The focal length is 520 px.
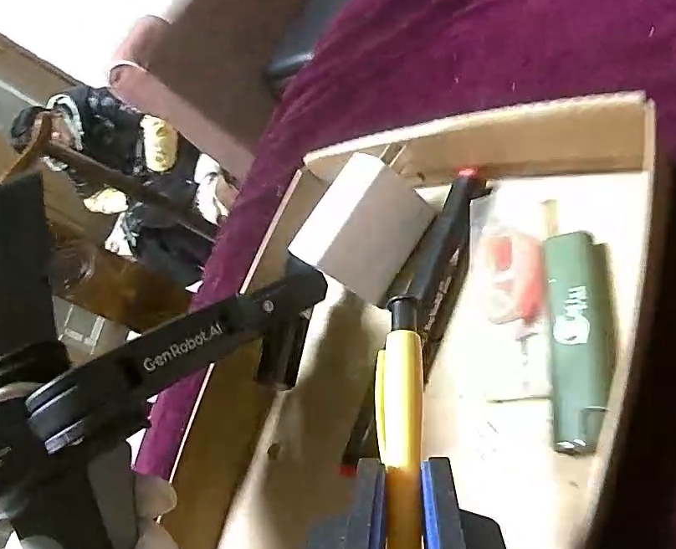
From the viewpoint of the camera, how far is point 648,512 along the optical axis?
118 millimetres

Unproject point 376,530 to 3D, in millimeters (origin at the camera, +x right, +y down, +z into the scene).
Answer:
(6, 46, 85)

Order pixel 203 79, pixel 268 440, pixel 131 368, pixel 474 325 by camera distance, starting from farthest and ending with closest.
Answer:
pixel 203 79
pixel 268 440
pixel 474 325
pixel 131 368

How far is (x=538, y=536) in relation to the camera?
13.8cm

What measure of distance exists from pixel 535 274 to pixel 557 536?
0.091m

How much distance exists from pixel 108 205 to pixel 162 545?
1938 mm

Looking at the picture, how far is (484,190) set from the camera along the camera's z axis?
21.7 cm

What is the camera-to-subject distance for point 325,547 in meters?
0.082

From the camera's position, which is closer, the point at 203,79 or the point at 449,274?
the point at 449,274

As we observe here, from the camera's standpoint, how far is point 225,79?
129.5cm

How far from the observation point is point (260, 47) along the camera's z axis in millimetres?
1350

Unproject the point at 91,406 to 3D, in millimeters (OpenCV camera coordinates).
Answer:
(-75, 37, 139)

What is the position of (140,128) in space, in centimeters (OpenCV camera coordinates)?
(-69.2, -52.0, 166.7)

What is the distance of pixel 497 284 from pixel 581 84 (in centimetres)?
11.7

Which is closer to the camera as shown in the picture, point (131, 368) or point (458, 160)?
point (131, 368)

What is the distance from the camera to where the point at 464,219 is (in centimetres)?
21.6

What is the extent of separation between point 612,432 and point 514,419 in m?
0.056

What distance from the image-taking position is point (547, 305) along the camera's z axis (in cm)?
16.6

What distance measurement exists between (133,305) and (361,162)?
771mm

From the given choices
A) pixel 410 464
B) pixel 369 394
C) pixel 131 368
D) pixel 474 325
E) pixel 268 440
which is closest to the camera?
pixel 410 464

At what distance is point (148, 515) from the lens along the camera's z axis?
6.72 inches

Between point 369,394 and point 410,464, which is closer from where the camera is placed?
point 410,464

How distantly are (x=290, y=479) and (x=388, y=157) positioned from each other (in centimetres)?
16.2
